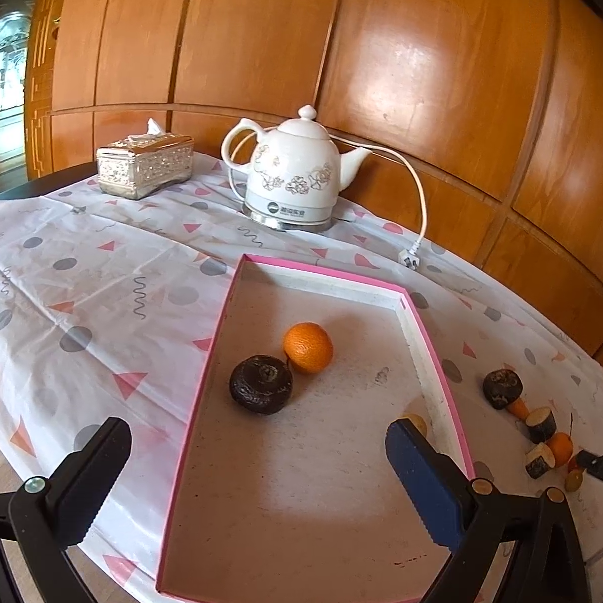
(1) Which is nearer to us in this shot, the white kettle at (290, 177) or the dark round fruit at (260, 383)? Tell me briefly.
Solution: The dark round fruit is closest.
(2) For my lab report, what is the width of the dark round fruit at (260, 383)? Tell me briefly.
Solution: It measures about 0.041 m.
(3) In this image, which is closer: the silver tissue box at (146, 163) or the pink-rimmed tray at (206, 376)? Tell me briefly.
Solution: The pink-rimmed tray, by the look of it.
